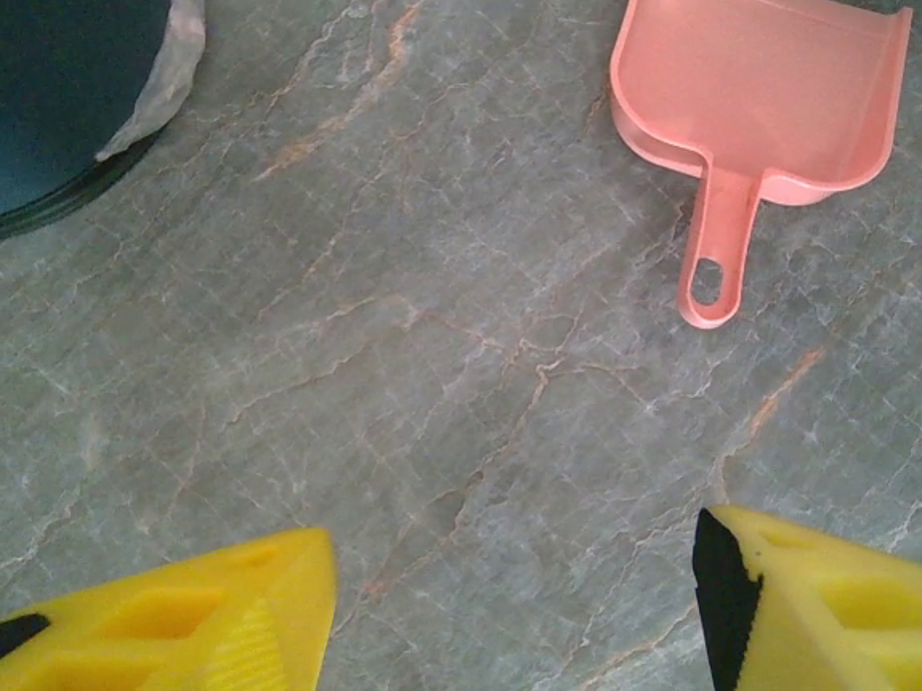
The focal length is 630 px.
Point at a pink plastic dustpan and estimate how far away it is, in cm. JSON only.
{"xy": [757, 88], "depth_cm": 32.3}
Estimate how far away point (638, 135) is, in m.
0.294
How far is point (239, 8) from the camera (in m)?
0.322
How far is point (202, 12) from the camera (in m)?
0.309
